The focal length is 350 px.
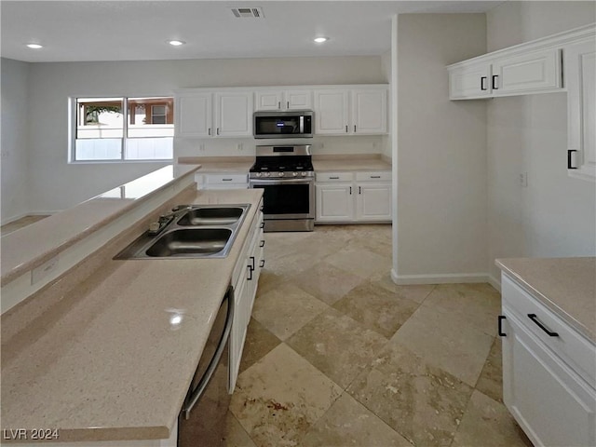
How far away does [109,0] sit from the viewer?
3.07 meters

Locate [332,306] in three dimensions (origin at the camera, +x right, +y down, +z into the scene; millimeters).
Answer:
(285, 681, 2855)

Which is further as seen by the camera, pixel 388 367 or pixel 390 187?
pixel 390 187

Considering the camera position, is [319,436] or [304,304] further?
[304,304]

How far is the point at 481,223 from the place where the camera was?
3.26m

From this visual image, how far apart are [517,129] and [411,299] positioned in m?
1.60

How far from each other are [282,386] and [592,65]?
2.09 meters

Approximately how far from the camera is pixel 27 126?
6.05m

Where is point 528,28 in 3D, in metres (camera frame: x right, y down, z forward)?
(1.68, -1.42, 2.55)

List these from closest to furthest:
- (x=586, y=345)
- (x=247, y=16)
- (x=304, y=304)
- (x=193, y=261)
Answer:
(x=586, y=345) < (x=193, y=261) < (x=304, y=304) < (x=247, y=16)

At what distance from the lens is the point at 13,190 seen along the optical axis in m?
5.85

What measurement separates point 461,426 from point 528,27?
107 inches

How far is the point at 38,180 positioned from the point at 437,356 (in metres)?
6.92

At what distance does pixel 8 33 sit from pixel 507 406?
19.0ft

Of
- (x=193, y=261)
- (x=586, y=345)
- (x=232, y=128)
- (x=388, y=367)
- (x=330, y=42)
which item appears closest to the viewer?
(x=586, y=345)

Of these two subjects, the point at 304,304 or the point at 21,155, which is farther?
the point at 21,155

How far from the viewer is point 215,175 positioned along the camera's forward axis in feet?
17.3

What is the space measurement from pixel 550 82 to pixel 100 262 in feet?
7.88

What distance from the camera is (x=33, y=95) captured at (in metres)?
5.98

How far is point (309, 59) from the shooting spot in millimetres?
5699

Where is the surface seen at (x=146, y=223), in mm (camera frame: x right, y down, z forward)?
(-855, -3, 1977)

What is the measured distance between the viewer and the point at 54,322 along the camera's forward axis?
103cm

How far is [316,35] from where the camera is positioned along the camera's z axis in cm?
425
